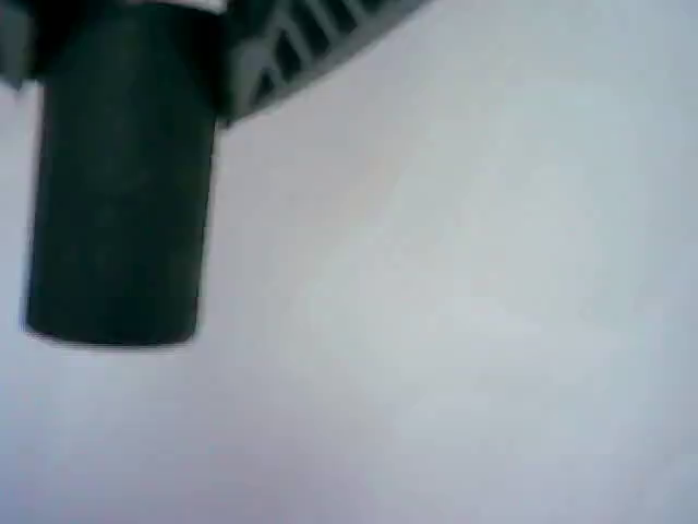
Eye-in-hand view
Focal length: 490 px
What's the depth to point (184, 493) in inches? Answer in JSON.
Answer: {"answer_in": 7.8}
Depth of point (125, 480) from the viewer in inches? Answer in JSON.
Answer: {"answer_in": 8.0}
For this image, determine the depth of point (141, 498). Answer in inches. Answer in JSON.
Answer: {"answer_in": 7.9}
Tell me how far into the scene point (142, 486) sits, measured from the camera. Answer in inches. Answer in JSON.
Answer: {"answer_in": 7.9}
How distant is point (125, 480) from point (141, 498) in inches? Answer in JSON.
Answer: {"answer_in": 0.4}
